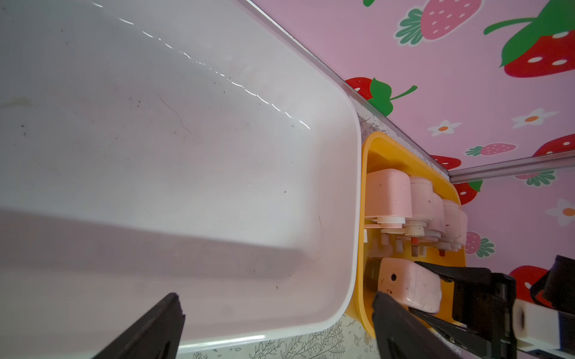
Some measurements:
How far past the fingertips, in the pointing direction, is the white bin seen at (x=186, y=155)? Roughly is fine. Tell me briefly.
Roughly 13 centimetres ahead of the tips.
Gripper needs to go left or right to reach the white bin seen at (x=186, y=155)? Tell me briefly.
Confirmed: left.
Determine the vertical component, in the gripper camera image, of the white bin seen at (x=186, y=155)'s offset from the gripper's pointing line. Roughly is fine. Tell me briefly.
Move 2 centimetres up.
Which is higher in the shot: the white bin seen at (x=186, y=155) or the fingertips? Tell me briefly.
In the shot, the white bin seen at (x=186, y=155) appears higher than the fingertips.
